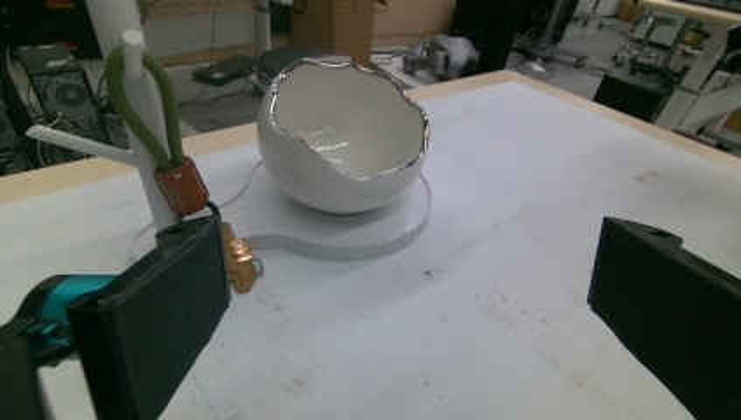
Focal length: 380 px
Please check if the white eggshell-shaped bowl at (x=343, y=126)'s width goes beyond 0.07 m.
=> Yep
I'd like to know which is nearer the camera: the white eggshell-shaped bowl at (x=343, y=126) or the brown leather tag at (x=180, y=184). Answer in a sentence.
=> From the camera's viewpoint, the closer of the white eggshell-shaped bowl at (x=343, y=126) and the brown leather tag at (x=180, y=184) is the brown leather tag.
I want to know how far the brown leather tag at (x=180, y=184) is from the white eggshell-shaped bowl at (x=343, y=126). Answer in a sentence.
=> Measured point to point, the brown leather tag at (x=180, y=184) and the white eggshell-shaped bowl at (x=343, y=126) are 16.1 cm apart.
